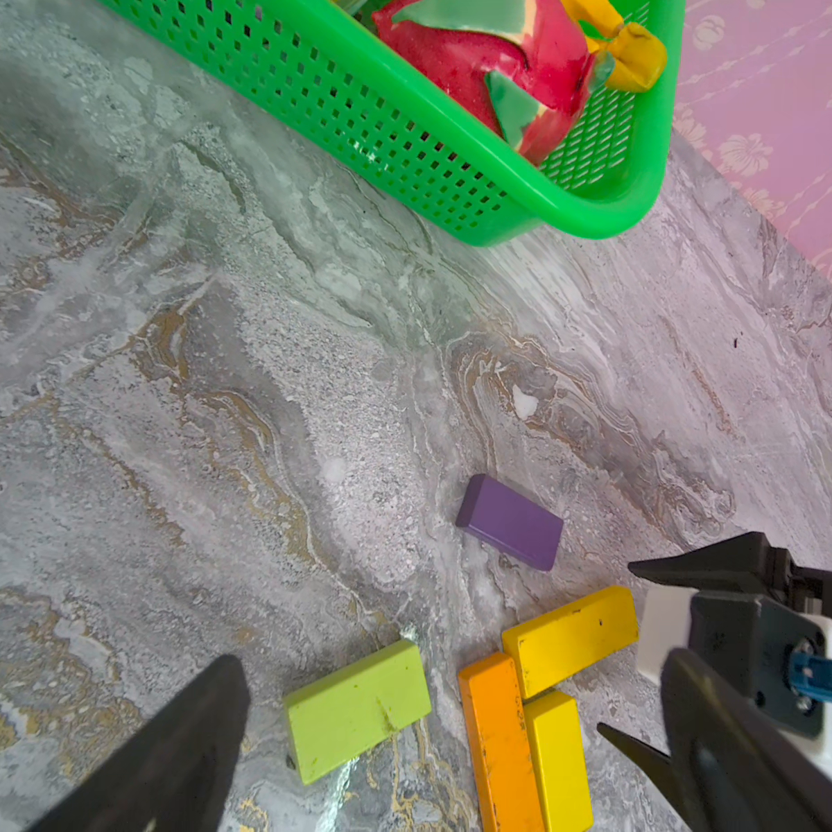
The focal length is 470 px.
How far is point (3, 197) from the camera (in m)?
0.182
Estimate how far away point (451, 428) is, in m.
0.265
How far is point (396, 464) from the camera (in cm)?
24.5
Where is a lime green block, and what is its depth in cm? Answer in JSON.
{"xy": [358, 709], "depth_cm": 20.0}
